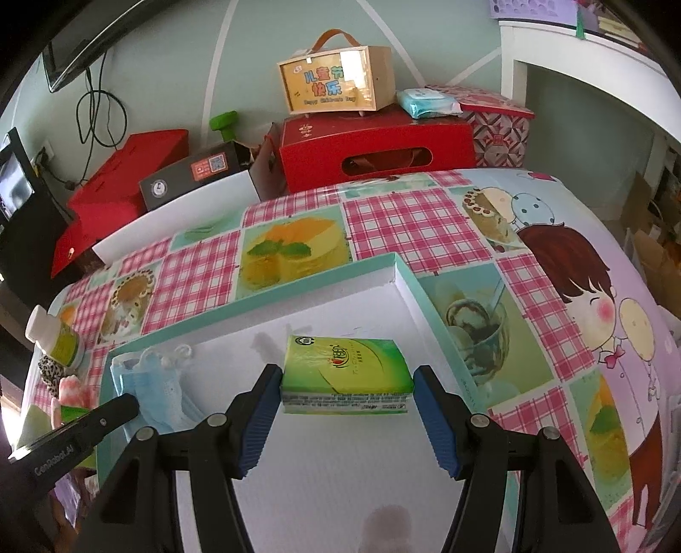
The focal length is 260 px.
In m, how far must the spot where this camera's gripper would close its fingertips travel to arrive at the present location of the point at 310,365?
0.02

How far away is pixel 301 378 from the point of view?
109 mm

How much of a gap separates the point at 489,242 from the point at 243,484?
0.924 feet

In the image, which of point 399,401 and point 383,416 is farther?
point 383,416

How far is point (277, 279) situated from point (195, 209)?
0.793ft

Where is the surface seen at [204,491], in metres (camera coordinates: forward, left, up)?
(0.043, 0.033, -0.046)

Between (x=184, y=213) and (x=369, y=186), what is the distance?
290 millimetres

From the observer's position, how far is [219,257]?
26.5cm

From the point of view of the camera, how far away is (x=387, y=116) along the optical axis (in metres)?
0.38

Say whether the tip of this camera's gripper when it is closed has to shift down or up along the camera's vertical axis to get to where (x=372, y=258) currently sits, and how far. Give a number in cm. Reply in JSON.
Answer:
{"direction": "up", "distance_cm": 6.6}

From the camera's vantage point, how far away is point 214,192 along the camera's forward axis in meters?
0.34

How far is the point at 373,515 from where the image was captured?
110 mm

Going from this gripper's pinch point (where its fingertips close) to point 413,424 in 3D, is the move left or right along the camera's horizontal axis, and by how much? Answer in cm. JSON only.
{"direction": "right", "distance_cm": 3.9}

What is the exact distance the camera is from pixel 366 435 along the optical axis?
0.14 metres

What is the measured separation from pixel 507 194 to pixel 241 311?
31.6 centimetres

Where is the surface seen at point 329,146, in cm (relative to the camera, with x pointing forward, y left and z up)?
(34.9, 2.4, 23.4)

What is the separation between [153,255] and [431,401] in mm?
383

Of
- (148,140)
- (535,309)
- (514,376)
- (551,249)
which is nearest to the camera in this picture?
(514,376)

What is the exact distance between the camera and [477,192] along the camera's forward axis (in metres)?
0.27

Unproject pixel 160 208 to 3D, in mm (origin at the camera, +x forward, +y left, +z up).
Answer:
(329, 302, 150)

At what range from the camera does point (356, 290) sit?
20.0 centimetres

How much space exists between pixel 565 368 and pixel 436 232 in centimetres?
16.9

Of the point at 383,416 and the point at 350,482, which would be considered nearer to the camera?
the point at 350,482

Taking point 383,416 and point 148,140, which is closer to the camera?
point 383,416

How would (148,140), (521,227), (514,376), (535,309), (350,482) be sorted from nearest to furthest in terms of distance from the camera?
(350,482) < (514,376) < (535,309) < (521,227) < (148,140)

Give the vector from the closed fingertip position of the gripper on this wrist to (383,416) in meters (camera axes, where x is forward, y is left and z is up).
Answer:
(0.017, -0.022, -0.034)

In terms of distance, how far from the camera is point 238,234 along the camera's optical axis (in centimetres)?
28.1
